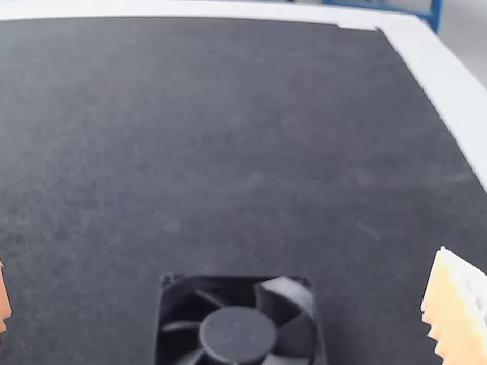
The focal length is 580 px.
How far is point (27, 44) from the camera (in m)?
0.819
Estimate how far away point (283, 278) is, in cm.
34.6
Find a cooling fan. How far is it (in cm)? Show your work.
Pixel: (239, 347)
Edges: (156, 345), (323, 345)
Apparent size = 323 − 156 = 167 px
Real size ≈ 9.1 cm
Distance = focal length × real size / apparent size = 580 × 9.1 / 167 = 31.6 cm
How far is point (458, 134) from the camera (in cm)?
60.4
